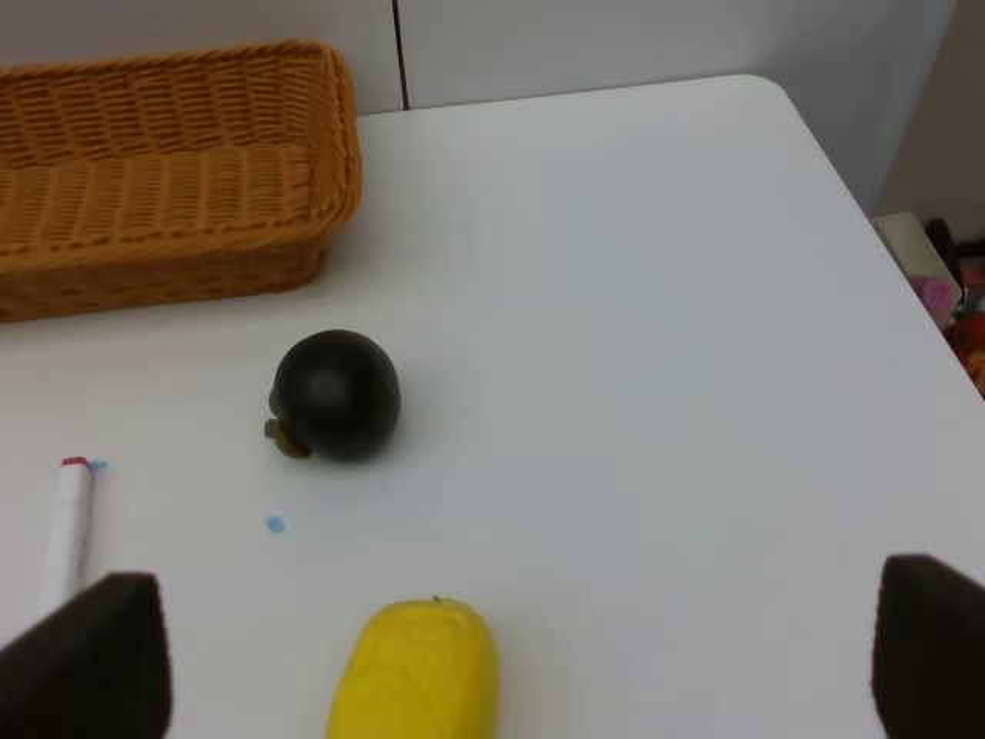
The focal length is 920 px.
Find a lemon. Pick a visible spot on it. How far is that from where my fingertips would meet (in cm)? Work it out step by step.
Where the fingertips would meet: at (528, 613), depth: about 12.0 cm
Lemon: at (417, 670), depth: about 33.2 cm
Ahead = object depth - fingertip depth = 33.2 - 12.0 = 21.2 cm
Right of the fingertips: about -3.1 cm
Down from the fingertips: about 7.4 cm
Straight-line distance = sqrt(ahead^2 + right^2 + down^2) = sqrt(21.2^2 + (-3.1)^2 + 7.4^2) = 22.7 cm
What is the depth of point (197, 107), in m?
0.613
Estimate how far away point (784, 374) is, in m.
0.495
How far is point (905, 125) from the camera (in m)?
0.737
